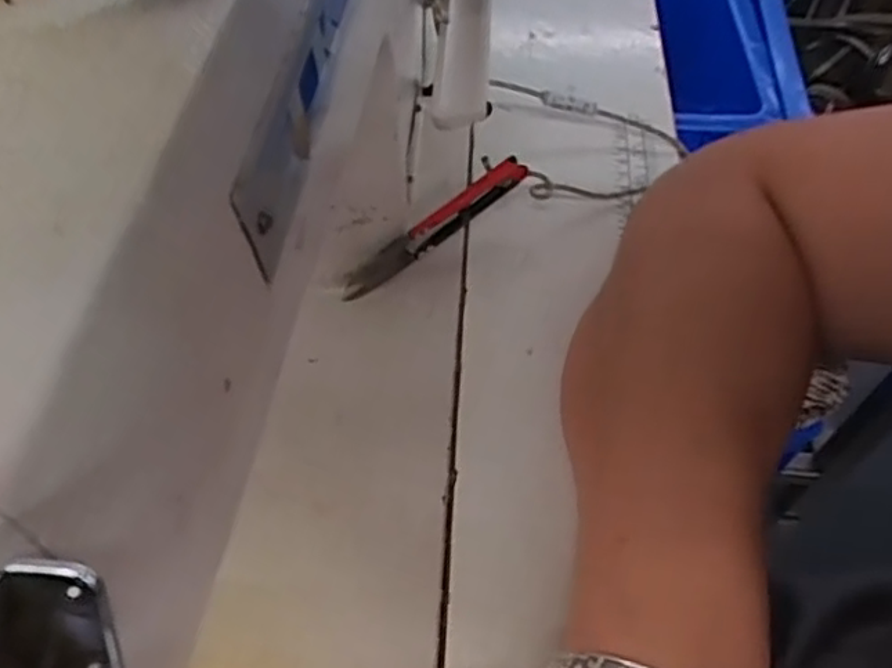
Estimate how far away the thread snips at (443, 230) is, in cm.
38.2
